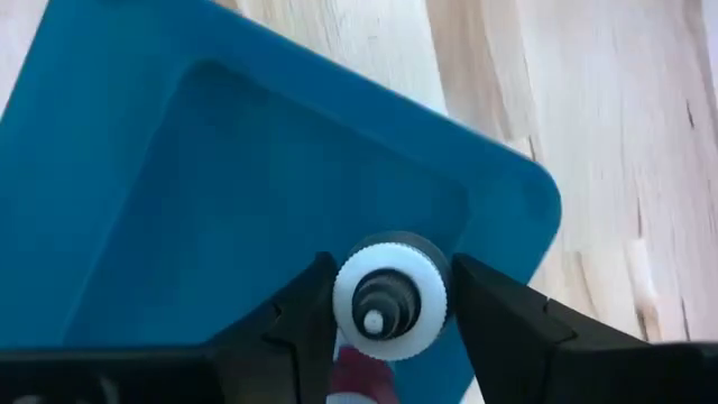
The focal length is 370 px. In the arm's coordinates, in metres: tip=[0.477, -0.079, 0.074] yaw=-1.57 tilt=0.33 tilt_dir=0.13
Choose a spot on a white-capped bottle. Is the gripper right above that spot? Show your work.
White-capped bottle: at (390, 296)
Where the gripper would land: (396, 266)
Gap right in the picture ≈ -0.003 m
Gap up in the picture ≈ -0.002 m
Picture right, in the arm's axes = (cos(yaw), sin(yaw)) = (cos(-1.57), sin(-1.57)) = (0.001, -1.000)
Picture up, in the arm's axes = (-sin(yaw), cos(yaw)) = (1.000, 0.001)
Move = gap right × picture right + gap up × picture up = -0.003 × (0.001, -1.000) + (-0.002) × (1.000, 0.001) = (-0.002, 0.003) m
Goal = tip + move = (0.477, -0.079) + (-0.002, 0.003) = (0.475, -0.076) m
Distance to move = √((-0.002)² + 0.003²) = 0.004 m
Lined up (within 0.02 m)? 0.004 < 0.02, so yes
